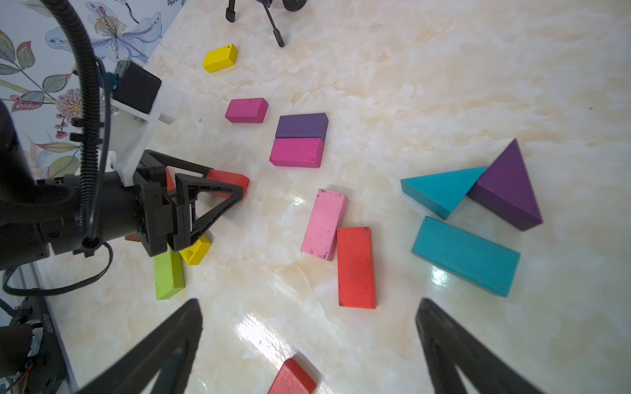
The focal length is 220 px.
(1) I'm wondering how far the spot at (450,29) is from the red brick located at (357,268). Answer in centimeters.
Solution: Best guess: 25.6 cm.
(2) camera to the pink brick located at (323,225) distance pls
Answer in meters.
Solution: 0.210 m or so.
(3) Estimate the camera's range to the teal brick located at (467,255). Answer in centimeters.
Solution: It's about 15.9 cm away.
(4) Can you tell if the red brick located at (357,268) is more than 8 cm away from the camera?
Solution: Yep
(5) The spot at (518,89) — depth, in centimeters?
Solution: The depth is 19.4 cm.
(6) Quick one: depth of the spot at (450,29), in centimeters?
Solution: Depth: 23.9 cm.
